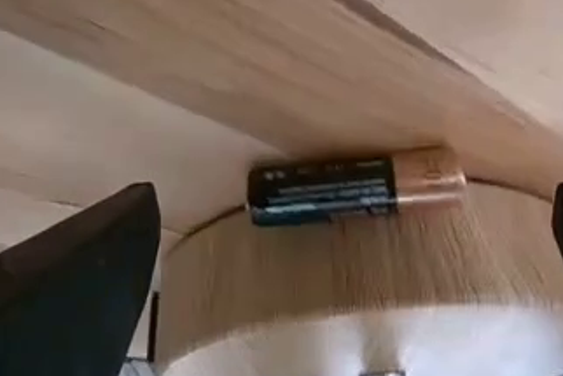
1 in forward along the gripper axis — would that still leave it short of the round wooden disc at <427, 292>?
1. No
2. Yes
1. No

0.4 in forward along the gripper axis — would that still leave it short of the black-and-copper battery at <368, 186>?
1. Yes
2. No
1. Yes

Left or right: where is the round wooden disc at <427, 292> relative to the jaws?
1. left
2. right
2. right

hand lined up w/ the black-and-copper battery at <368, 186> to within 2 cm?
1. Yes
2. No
1. Yes

